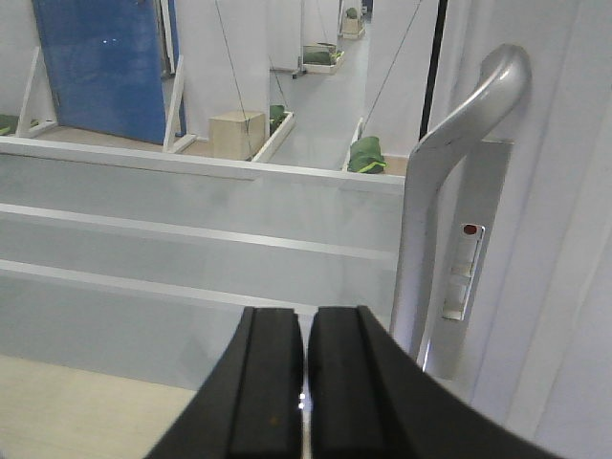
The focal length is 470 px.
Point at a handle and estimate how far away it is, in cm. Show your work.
Location: (421, 249)
Opposite edges: (393, 307), (500, 46)
Span in pixels = √((500 - 393)² + (307 - 46)²) = 282 px
Actual span ≈ 18.2 cm
Depth = focal length · actual span / span in pixels = 470 · 18.2 / 282 = 30.3 cm
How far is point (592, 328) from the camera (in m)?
0.359
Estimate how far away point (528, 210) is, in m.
0.321
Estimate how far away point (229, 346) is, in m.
0.100
